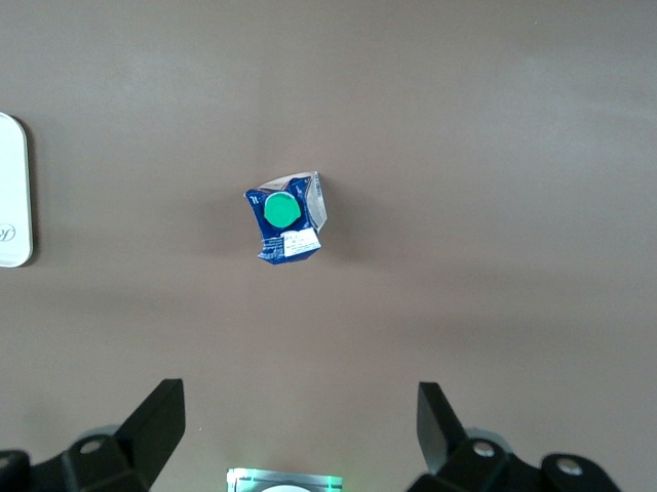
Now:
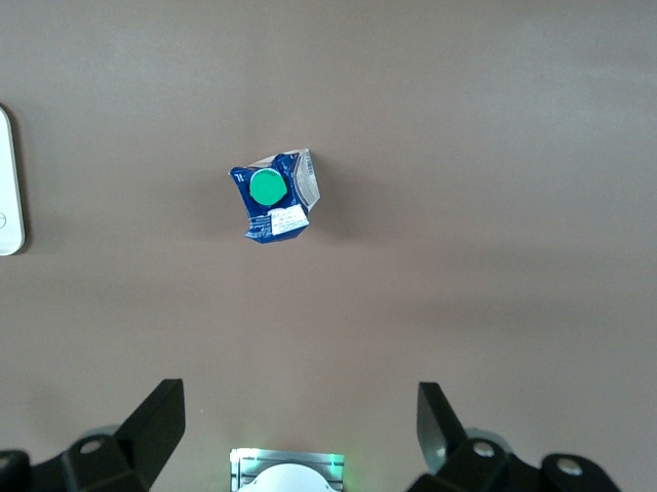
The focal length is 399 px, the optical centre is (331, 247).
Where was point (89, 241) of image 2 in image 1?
[97, 255]
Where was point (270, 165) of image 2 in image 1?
[284, 188]
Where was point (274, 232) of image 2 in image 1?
[286, 253]
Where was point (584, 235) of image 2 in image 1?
[584, 262]
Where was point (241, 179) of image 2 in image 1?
[256, 201]
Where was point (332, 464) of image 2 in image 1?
[329, 487]
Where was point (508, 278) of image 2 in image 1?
[510, 303]
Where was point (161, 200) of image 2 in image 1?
[171, 217]
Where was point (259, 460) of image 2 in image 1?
[256, 481]
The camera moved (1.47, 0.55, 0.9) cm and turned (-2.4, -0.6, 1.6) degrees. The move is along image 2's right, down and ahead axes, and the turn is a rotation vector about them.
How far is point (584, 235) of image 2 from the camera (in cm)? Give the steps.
In image 1: (584, 262)
Lens distortion: small
Corrected for the turn = (584, 262) rotated by (2.4, 0.6, -1.6) degrees = (590, 238)
Shift in x = 590 − 584 = 6 px, too small to triangulate
Estimated depth ≈ 57.5 cm
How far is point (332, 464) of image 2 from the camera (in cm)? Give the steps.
In image 1: (329, 487)
Lens distortion: small
Corrected for the turn = (329, 487) rotated by (2.4, 0.6, -1.6) degrees = (339, 465)
Shift in x = 339 − 332 = 7 px, too small to triangulate
Estimated depth ≈ 68.3 cm
